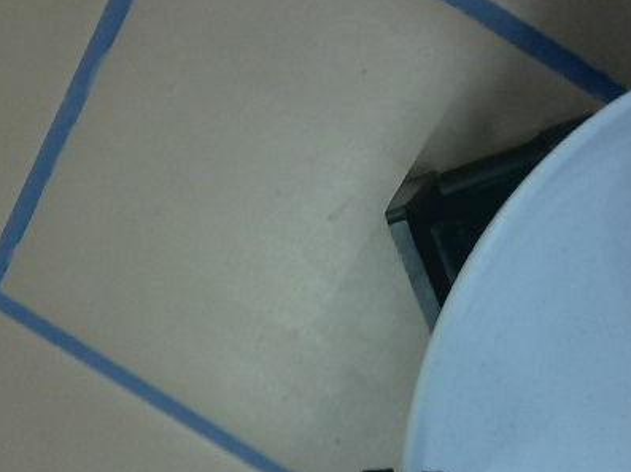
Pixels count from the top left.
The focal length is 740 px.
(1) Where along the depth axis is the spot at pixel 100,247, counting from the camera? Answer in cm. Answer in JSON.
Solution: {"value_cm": 35.3}
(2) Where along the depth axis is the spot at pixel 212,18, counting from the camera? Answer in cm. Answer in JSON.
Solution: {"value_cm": 31.8}
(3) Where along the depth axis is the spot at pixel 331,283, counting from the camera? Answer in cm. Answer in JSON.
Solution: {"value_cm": 33.5}
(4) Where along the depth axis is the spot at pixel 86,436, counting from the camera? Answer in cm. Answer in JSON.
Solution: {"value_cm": 38.0}
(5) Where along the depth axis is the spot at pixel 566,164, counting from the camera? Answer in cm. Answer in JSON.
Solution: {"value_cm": 19.2}
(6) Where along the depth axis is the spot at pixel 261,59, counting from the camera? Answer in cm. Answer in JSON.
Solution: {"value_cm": 31.8}
